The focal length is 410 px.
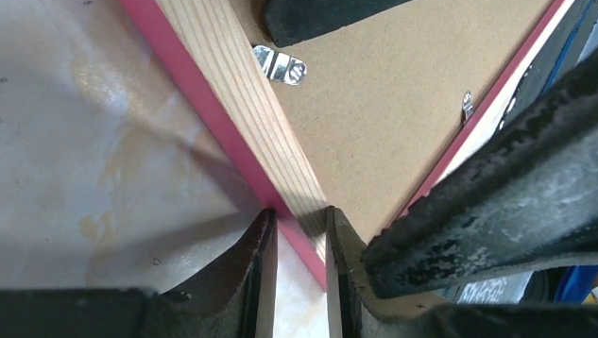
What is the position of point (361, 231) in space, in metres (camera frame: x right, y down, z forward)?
(0.030, 0.030, 0.196)

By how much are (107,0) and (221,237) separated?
82 mm

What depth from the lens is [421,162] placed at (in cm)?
21.6

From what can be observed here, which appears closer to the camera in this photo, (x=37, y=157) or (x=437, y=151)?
(x=37, y=157)

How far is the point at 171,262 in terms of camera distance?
129 millimetres

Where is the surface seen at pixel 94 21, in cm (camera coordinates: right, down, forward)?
(-4.5, -3.2, 8.9)

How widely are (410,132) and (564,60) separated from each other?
28.8 centimetres

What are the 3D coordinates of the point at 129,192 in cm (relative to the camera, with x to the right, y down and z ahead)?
(-4.6, 0.6, 11.0)

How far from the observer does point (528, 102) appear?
0.358 m

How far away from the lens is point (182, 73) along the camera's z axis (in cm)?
9.9

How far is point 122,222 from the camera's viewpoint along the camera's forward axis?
11.2cm

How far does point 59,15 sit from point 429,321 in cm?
8.9

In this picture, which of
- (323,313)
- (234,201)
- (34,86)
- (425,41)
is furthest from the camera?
(323,313)

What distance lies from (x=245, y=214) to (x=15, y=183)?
0.239ft

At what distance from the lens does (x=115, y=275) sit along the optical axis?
4.57 inches

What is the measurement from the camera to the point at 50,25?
0.273 ft

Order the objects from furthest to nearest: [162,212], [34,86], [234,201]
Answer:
[234,201] → [162,212] → [34,86]

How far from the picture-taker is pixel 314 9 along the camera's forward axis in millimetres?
106

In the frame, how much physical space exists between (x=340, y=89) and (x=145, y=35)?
2.91 inches

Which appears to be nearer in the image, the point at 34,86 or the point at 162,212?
the point at 34,86

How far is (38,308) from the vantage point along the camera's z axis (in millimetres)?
33

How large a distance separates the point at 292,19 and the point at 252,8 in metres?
0.012

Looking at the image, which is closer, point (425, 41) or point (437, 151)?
point (425, 41)
